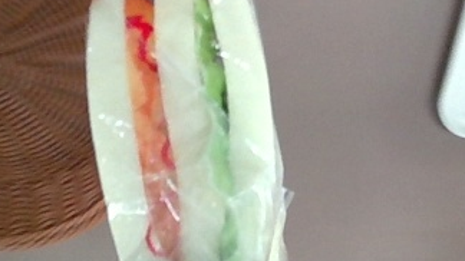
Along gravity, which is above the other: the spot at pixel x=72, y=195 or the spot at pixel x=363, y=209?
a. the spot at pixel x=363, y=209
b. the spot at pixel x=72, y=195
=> b
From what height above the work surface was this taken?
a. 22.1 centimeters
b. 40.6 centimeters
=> b
